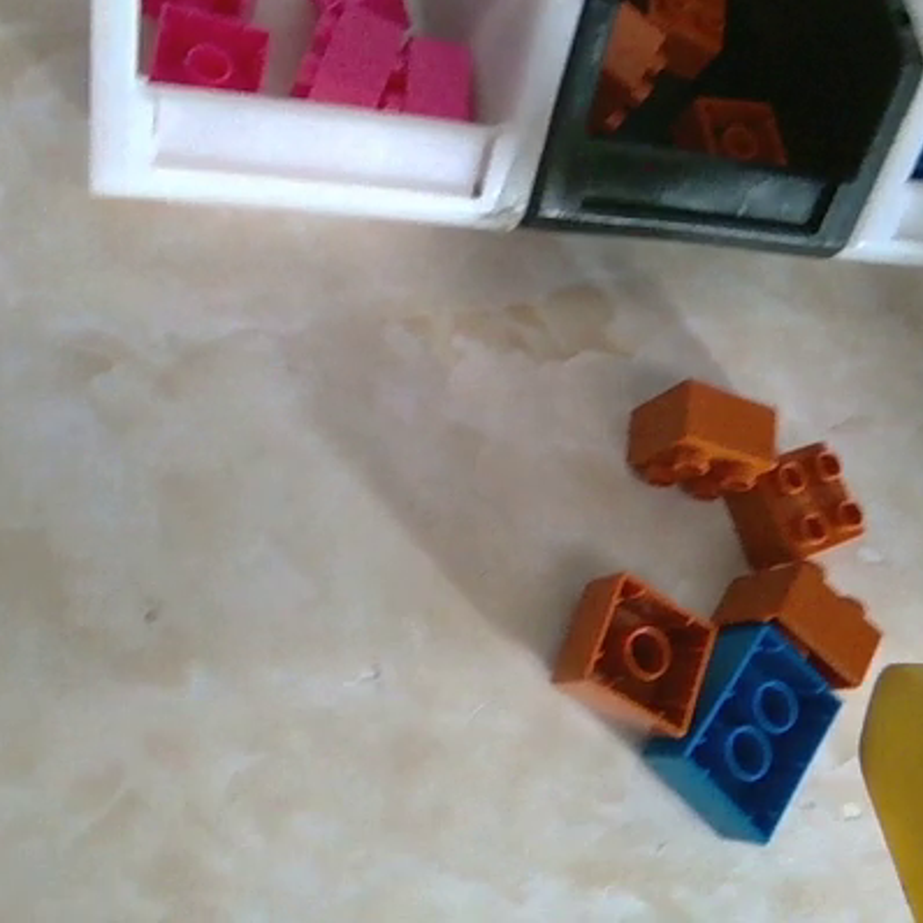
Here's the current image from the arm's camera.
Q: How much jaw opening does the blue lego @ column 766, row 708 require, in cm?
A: 3.5 cm.
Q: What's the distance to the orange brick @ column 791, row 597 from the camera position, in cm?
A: 25.0 cm.
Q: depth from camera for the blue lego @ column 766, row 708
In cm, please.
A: 25.2 cm.
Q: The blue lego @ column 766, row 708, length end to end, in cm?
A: 5.1 cm.
